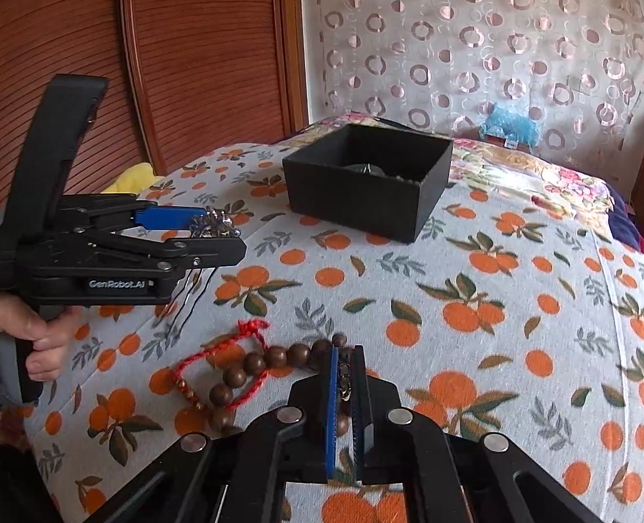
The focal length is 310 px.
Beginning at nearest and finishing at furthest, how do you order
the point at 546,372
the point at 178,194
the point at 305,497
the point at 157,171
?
the point at 305,497 < the point at 546,372 < the point at 178,194 < the point at 157,171

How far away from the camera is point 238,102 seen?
1072 mm

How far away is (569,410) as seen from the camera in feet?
0.397

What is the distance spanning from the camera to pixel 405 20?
1484mm

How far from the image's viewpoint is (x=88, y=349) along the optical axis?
0.622 ft

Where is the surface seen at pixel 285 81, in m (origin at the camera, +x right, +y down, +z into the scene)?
(-0.179, -0.832, 1.243)

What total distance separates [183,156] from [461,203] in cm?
95.6

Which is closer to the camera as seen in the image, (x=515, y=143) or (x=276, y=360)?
(x=276, y=360)

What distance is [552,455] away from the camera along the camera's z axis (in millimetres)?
105

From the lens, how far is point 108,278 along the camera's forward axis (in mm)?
109

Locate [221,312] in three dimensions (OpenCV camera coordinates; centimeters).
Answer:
(-7.2, 3.6, 21.0)

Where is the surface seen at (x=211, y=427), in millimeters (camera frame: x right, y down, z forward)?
(-62, 89, 143)

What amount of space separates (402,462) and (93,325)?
0.265 meters

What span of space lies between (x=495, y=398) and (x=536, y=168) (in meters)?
1.261

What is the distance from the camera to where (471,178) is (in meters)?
0.949

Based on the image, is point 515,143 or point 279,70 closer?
point 279,70

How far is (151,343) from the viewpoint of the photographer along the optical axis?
192 millimetres

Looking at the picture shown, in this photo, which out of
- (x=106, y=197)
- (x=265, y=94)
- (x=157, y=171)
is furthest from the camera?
(x=265, y=94)

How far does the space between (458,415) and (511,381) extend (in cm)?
4.2

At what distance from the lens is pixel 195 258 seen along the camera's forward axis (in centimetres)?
15.6

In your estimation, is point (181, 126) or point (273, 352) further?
point (181, 126)

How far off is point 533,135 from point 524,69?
0.439 metres

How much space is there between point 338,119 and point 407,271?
1.374m
